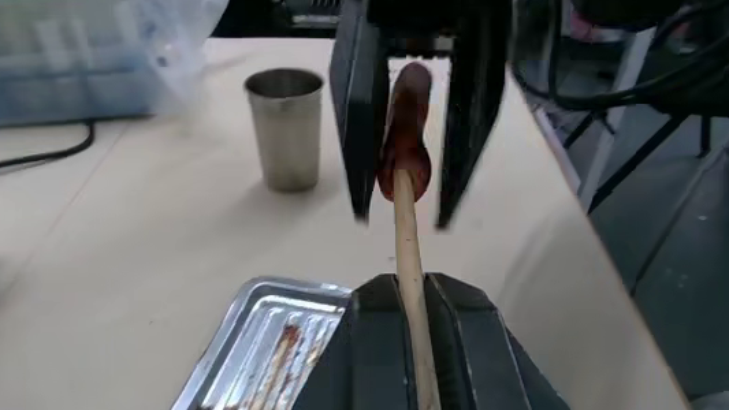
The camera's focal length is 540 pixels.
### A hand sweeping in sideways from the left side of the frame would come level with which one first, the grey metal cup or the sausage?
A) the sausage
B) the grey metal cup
B)

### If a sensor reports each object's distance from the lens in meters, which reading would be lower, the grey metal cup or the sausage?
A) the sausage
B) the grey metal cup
A)

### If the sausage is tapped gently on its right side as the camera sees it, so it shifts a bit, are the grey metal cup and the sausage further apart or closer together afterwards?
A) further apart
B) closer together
B)

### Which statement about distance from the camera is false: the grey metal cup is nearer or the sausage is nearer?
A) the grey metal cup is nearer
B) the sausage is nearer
A)

